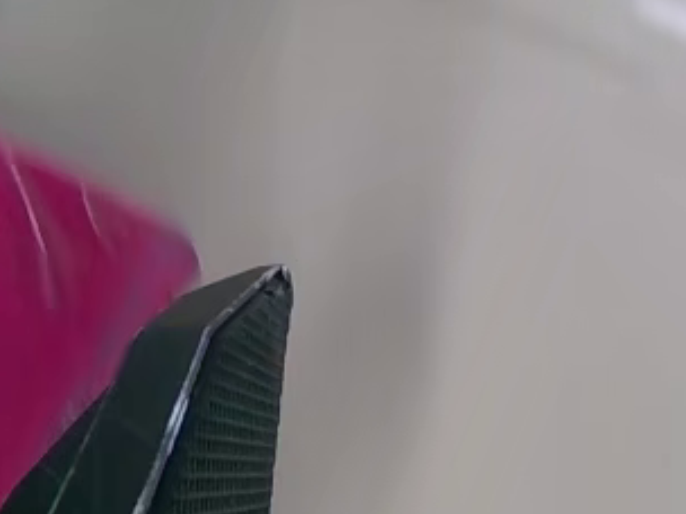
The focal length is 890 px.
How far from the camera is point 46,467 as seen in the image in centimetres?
7.1

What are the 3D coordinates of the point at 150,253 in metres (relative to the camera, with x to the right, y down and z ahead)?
(-0.034, -0.001, 0.164)

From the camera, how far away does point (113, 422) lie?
0.231 ft

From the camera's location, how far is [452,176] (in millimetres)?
200

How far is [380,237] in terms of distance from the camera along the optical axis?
186mm

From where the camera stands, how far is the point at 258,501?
0.087 metres

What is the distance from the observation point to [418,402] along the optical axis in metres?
0.169

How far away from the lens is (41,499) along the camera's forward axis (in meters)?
0.067

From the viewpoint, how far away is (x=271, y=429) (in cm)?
9.5

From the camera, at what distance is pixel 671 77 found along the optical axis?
257 mm
